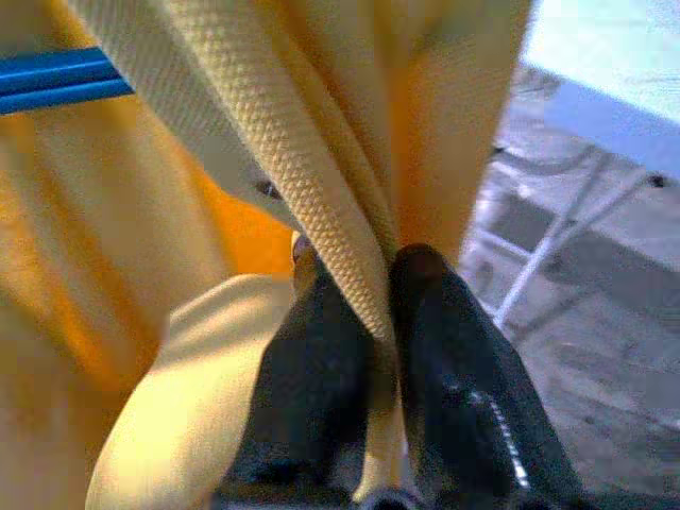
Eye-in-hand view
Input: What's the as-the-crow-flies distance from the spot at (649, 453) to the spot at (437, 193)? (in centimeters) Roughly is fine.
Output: 108 centimeters
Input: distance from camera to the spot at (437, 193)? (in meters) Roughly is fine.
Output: Somewhere near 0.09 meters.
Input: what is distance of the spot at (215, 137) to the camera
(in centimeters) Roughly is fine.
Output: Approximately 7 centimeters.
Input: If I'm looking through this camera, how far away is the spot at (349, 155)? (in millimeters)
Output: It's 66 millimeters away.
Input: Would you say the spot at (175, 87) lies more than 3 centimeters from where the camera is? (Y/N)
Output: Y.
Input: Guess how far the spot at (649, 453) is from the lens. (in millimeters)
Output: The camera is 873 millimeters from the spot at (649, 453).
